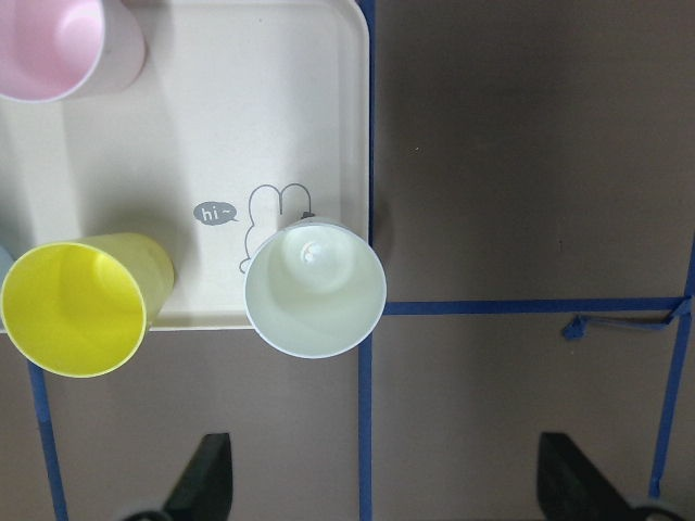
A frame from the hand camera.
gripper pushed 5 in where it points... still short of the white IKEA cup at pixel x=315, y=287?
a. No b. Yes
b. Yes
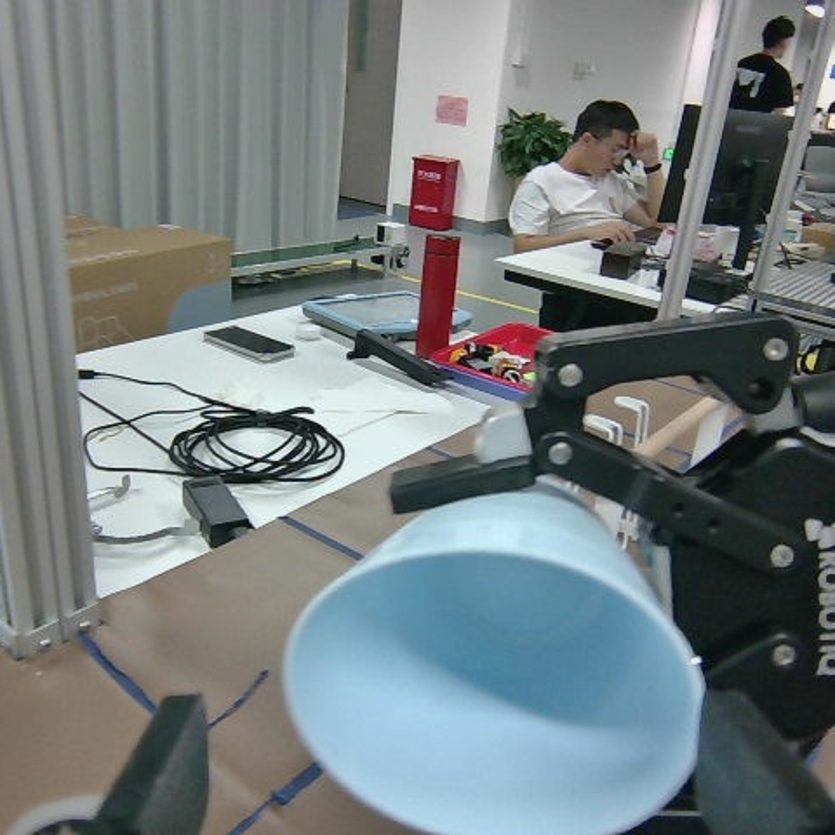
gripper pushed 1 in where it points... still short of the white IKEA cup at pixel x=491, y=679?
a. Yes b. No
a. Yes
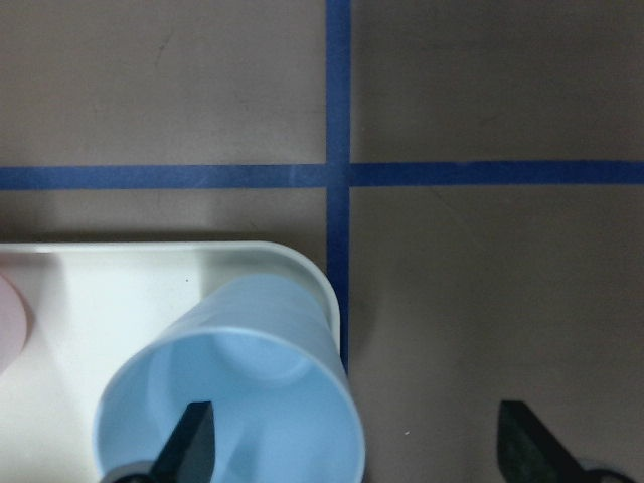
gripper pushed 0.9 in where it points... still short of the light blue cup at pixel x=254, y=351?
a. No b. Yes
b. Yes
